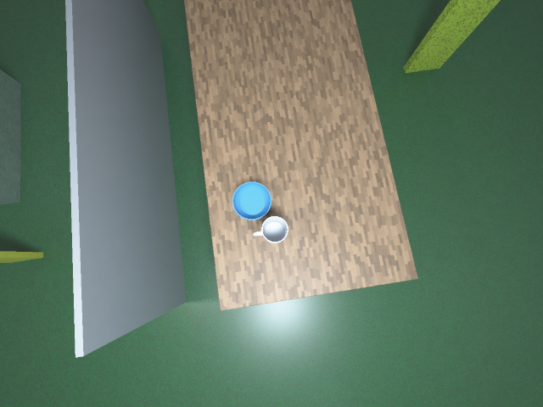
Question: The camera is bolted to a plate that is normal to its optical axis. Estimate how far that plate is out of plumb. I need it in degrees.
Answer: 79

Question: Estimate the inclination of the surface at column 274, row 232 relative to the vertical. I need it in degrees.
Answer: 90

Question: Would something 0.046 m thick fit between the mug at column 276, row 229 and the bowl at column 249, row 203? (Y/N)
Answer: N.

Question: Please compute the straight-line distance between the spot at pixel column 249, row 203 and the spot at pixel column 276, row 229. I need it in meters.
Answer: 0.138

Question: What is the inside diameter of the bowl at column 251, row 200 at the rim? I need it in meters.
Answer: 0.135

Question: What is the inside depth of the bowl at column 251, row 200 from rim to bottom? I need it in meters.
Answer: 0.038

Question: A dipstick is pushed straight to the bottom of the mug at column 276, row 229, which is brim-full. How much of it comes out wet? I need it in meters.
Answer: 0.111

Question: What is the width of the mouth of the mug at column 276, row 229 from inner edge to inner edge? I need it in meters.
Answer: 0.084

